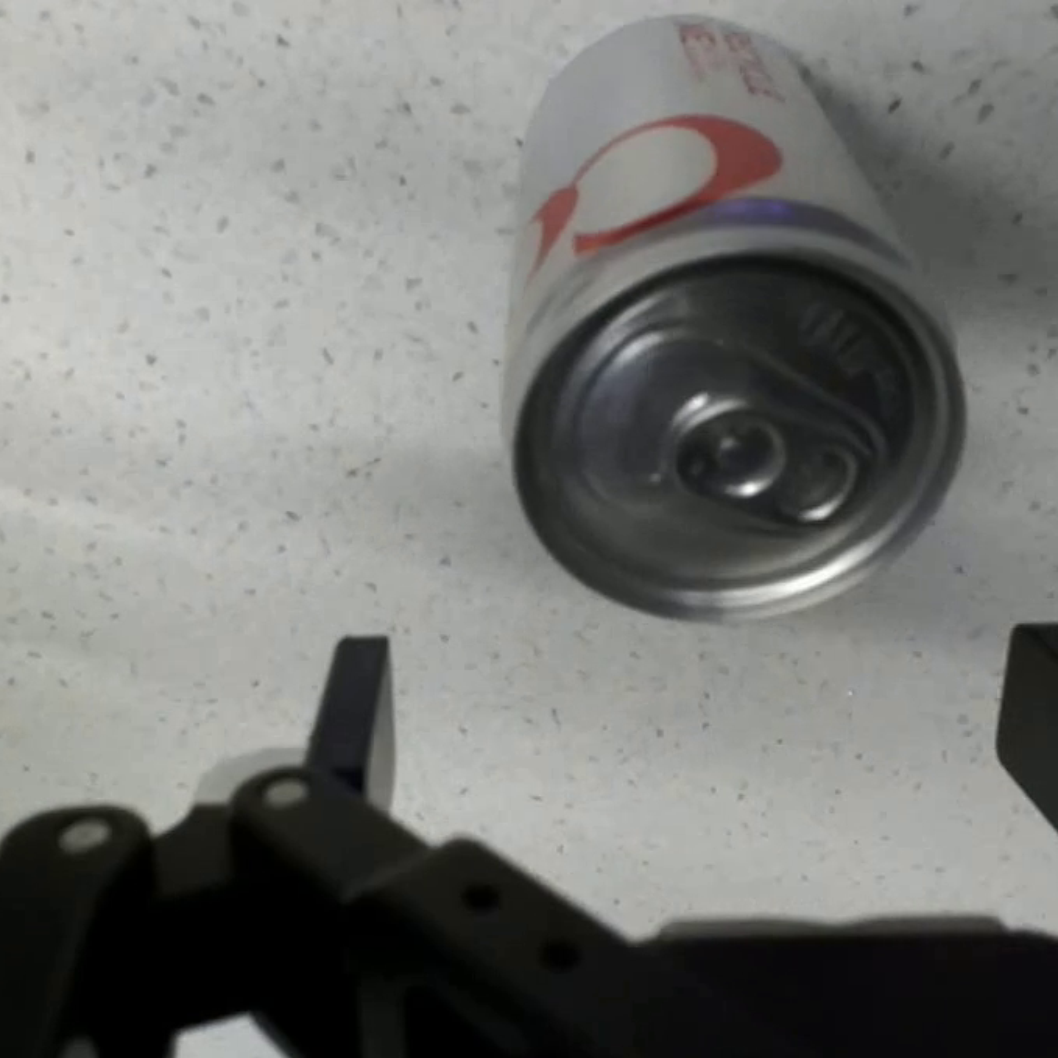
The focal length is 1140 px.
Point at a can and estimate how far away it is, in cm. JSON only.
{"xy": [733, 394], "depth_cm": 13.3}
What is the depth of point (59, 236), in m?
0.235
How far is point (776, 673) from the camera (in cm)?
29.9
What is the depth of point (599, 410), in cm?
13.6
